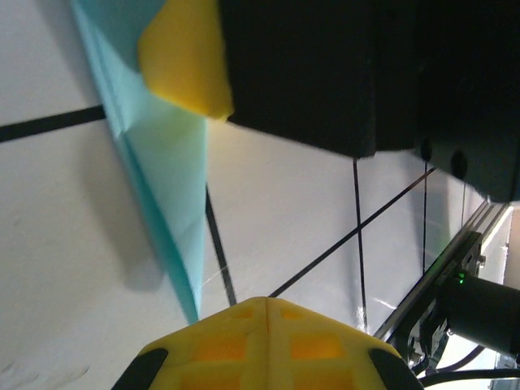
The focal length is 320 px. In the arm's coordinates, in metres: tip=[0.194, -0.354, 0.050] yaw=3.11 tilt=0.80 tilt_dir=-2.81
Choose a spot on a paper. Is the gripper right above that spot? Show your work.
Paper: at (171, 179)
Spot straight below the gripper: (190, 271)
Gap right in the image ≈ -0.006 m
Gap up in the image ≈ 0.036 m
Image right, in the arm's axes = (cos(yaw), sin(yaw)) = (cos(3.11), sin(3.11)) = (-1.000, 0.032)
Image up, in the arm's axes = (-sin(yaw), cos(yaw)) = (-0.032, -1.000)
Move = gap right * image right + gap up * image up = -0.006 * (-1.000, 0.032) + 0.036 * (-0.032, -1.000) = (0.005, -0.036) m
New position = tip + move = (0.194, -0.354) + (0.005, -0.036) = (0.199, -0.390) m
Distance to move = sqrt(0.005^2 + (-0.036)^2) = 0.036 m
Lined up (within 0.02 m)? 0.036 >= 0.02, so no
